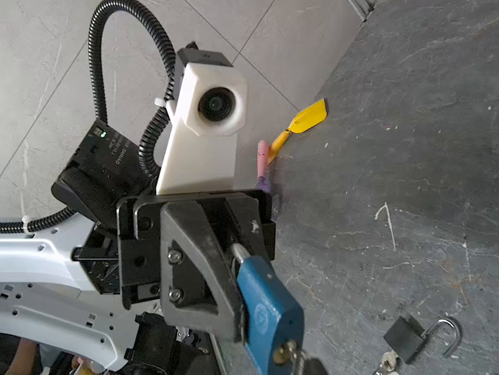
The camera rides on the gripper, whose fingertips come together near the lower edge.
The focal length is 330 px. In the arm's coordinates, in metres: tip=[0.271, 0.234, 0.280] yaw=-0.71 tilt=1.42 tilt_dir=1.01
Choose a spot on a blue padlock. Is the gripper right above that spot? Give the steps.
Blue padlock: at (268, 321)
Going straight down, the gripper lands: below the image
Gap right in the image ≈ -0.007 m
Gap up in the image ≈ 0.023 m
Image right, in the arm's axes = (cos(yaw), sin(yaw)) = (cos(-0.71), sin(-0.71)) = (0.758, -0.652)
Image up, in the arm's axes = (-sin(yaw), cos(yaw)) = (0.652, 0.758)
Move = gap right × image right + gap up × image up = -0.007 × (0.758, -0.652) + 0.023 × (0.652, 0.758) = (0.010, 0.022) m
New position = tip + move = (0.271, 0.234) + (0.010, 0.022) = (0.281, 0.256) m
Distance to move = √(0.010² + 0.022²) = 0.024 m
Lined up (within 0.02 m)? 0.024 ≥ 0.02, so no
